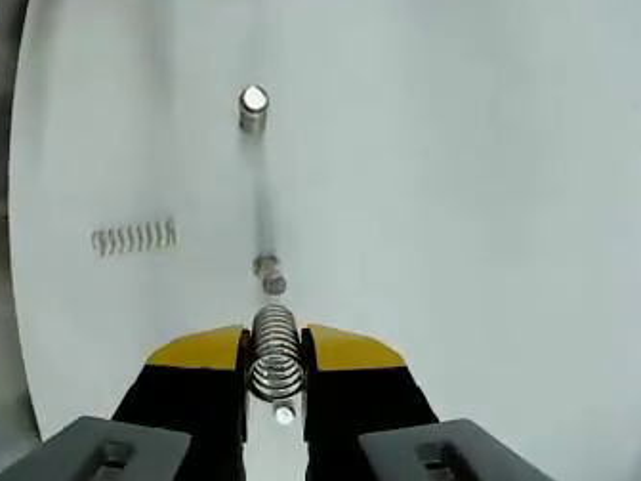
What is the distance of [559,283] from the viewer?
309mm

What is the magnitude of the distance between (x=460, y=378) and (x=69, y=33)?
0.387 meters

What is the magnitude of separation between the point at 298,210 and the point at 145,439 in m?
0.204

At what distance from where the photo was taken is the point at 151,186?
9.30 inches

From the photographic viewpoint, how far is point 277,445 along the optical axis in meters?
0.266

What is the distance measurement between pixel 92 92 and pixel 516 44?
1.100 ft

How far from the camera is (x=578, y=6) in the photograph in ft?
1.003

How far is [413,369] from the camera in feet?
0.926

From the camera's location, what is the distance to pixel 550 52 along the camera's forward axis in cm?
29.6

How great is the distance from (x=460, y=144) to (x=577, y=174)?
5.22 inches

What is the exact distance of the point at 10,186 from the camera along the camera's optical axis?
0.216m

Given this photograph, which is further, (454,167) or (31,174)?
(454,167)

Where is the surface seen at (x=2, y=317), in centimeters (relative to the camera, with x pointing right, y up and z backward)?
(-23.2, -7.4, -23.4)

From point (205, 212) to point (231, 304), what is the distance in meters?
0.061

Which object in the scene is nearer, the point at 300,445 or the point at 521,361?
the point at 300,445

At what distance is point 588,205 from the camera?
0.313m

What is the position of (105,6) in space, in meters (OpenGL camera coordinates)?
(-0.149, 0.159, -0.218)

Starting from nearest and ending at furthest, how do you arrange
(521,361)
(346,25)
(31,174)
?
(31,174), (346,25), (521,361)

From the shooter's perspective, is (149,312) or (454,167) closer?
(149,312)

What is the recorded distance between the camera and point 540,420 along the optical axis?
12.61 inches

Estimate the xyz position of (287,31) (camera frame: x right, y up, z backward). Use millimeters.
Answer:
(-20, 140, -247)

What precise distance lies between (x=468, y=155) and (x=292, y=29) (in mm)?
155

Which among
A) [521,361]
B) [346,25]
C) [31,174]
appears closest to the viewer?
[31,174]
